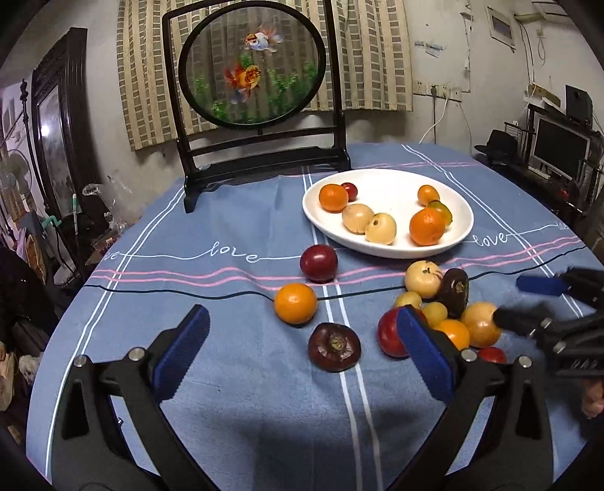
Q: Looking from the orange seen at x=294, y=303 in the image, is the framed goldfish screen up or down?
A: up
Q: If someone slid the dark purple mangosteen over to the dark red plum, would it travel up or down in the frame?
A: up
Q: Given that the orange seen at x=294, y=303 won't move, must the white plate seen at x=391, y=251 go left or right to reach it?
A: left
